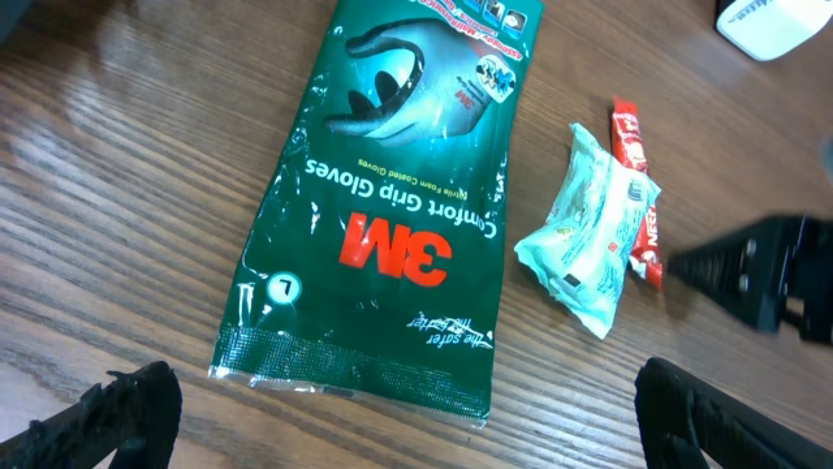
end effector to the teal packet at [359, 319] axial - 10 centimeters.
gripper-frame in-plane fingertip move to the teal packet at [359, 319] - Left: 3 centimeters, down: 6 centimeters.
